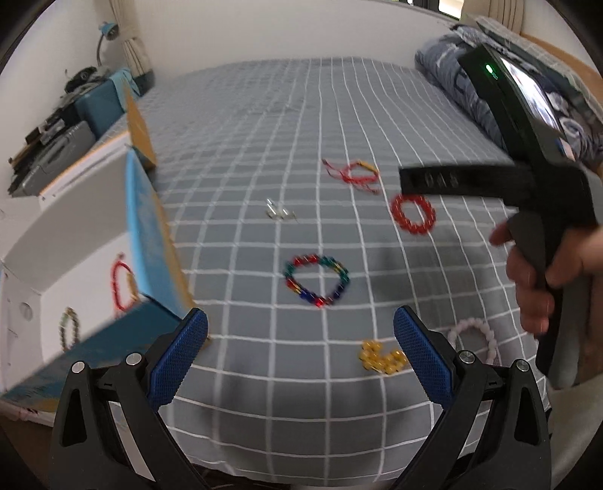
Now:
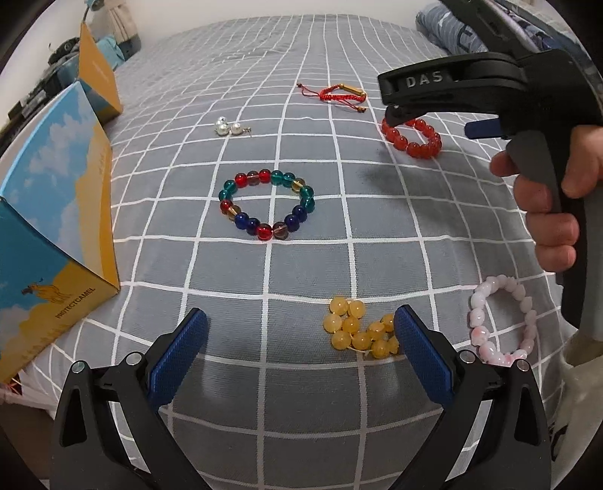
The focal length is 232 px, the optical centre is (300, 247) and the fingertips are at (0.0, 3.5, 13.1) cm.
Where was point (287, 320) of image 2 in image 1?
[339, 355]
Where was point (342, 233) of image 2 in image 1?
[367, 300]
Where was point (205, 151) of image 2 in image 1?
[262, 232]
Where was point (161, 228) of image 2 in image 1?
[241, 296]
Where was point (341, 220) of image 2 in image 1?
[366, 291]
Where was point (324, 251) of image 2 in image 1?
[357, 312]
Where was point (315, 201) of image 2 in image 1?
[350, 279]
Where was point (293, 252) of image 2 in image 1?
[339, 314]
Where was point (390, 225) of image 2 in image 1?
[397, 292]
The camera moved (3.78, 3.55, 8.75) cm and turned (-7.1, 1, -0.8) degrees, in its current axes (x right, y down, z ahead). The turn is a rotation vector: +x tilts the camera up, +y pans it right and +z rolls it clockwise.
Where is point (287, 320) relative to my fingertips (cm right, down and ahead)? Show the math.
Same point in image 1: (339, 355)
Lens distortion: too large to triangulate
Depth ≈ 11.8 cm
Right of the camera = (x − centre x) × depth / focal length = (287 − 300) × 11.8 / 232 = -0.7 cm
Down from the camera = (y − centre y) × depth / focal length = (320 − 247) × 11.8 / 232 = 3.7 cm
From the fingertips = (right, down, depth) − fingertips = (-0.7, 3.7, 11.8) − (0.0, 3.5, 13.1) = (-0.7, 0.2, -1.3) cm
Would the fingertips close on that exact spot? yes
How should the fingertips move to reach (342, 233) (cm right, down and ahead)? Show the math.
Same point in image 1: (367, 300)
Lens distortion: too large to triangulate
Depth ≈ 14.5 cm
Right of the camera = (x − centre x) × depth / focal length = (342 − 300) × 14.5 / 232 = 2.6 cm
Down from the camera = (y − centre y) × depth / focal length = (233 − 247) × 14.5 / 232 = -0.9 cm
From the fingertips = (right, down, depth) − fingertips = (2.6, -0.9, 14.5) − (0.0, 3.5, 13.1) = (2.6, -4.4, 1.4) cm
Would the fingertips close on that exact spot? no
